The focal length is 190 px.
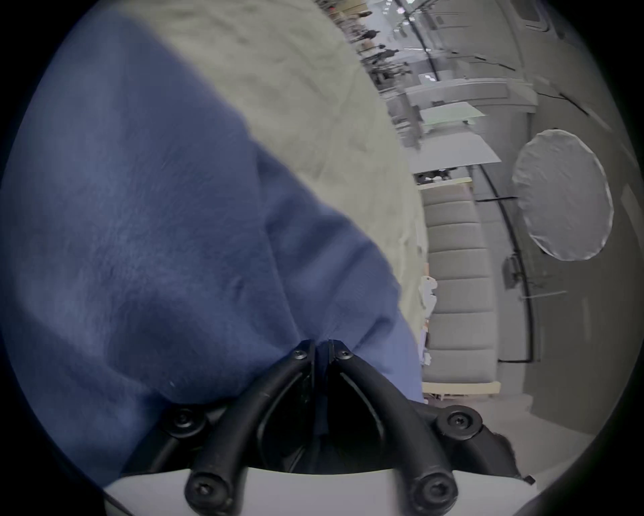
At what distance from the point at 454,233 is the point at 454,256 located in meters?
0.131

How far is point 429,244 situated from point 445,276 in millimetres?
195

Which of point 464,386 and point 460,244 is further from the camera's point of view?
point 460,244

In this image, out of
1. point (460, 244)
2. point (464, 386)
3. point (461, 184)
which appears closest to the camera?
point (464, 386)

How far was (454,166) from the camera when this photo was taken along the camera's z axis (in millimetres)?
2038

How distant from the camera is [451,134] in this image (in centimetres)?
249.2

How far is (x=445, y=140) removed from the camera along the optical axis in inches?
97.15

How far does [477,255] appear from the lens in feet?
2.369

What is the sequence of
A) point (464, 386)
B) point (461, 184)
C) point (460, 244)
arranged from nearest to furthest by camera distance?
point (464, 386), point (460, 244), point (461, 184)

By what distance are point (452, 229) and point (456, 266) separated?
0.692ft

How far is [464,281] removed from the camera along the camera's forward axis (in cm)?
71.4

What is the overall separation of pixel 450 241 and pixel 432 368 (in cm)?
61.6

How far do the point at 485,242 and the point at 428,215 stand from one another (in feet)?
1.168

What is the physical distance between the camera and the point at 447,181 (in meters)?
0.976

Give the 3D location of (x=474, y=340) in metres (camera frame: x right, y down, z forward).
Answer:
(0.638, 0.341, 0.589)

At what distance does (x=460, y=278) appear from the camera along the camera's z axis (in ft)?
2.397

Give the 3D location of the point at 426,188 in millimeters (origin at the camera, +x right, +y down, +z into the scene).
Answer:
(659, -441, 1040)

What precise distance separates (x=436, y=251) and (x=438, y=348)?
0.467 m

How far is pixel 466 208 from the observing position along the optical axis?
2.761 feet

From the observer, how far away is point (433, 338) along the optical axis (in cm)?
69.3

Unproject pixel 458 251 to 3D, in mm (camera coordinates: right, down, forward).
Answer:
(665, -36, 786)

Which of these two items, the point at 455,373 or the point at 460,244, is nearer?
the point at 455,373
